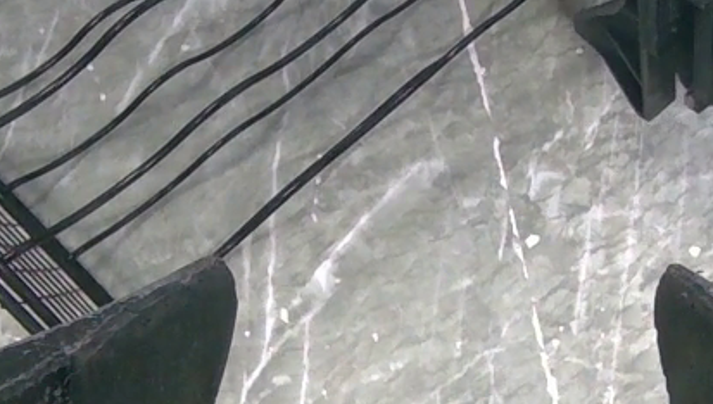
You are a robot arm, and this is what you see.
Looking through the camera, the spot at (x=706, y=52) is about 12.1 in away.
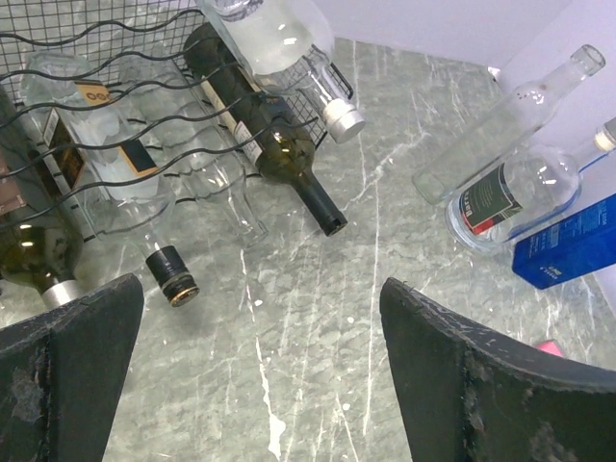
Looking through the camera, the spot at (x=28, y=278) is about 12.3 in away.
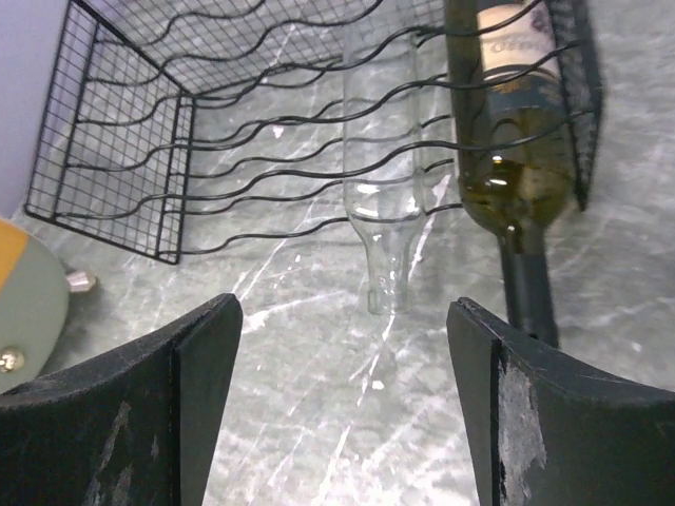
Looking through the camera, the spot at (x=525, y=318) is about 10.3 in away.
